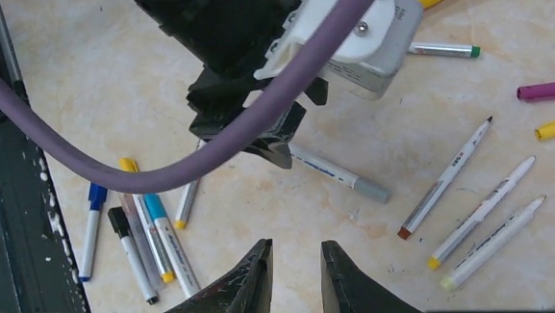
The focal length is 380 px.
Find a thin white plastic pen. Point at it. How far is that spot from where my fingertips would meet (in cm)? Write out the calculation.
Where the fingertips would meet: pixel (298, 247), depth ≈ 14.9 cm
Thin white plastic pen: pixel (522, 216), depth ≈ 30.1 cm
Forward = object depth − fingertip depth = 30.1 − 14.9 = 15.2 cm
Right of the fingertips ≈ 17.7 cm
Down from the fingertips ≈ -0.4 cm
Distance = √(forward² + right² + down²) = √(15.2² + 17.7² + (-0.4)²) = 23.3 cm
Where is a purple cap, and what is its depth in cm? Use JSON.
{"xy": [554, 91], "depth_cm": 32.3}
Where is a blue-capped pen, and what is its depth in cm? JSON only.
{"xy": [97, 196], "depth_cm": 38.4}
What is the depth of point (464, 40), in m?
0.362
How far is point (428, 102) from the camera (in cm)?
35.2
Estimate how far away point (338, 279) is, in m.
0.102
